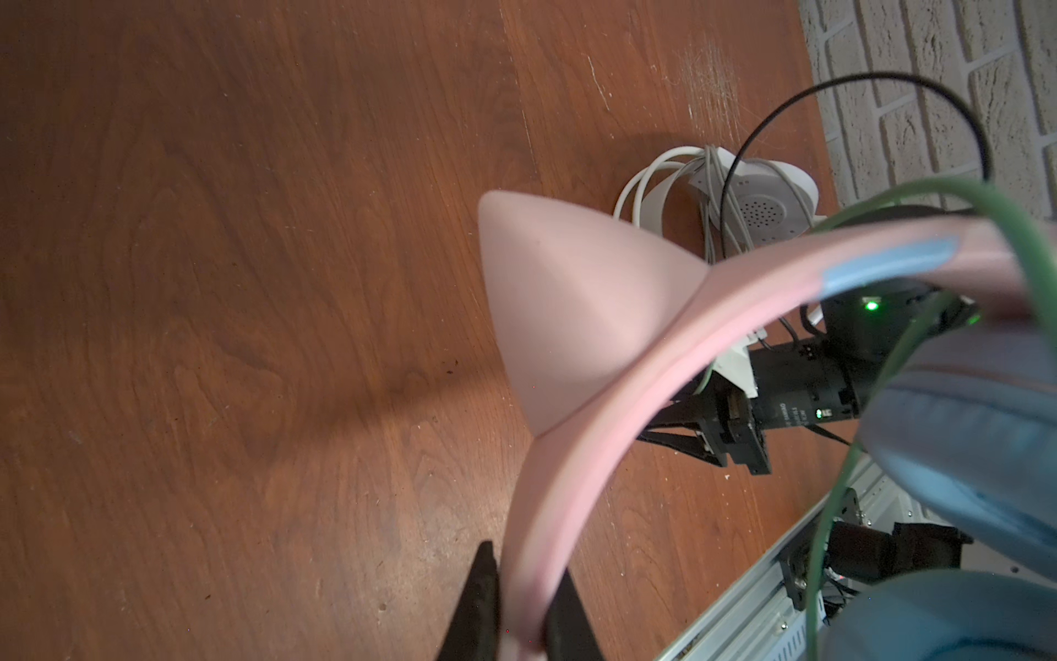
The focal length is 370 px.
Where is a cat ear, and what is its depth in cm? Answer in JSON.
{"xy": [589, 285], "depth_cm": 6.7}
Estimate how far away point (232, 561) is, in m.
0.210
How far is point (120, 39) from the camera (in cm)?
20.6
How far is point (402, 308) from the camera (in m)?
0.267
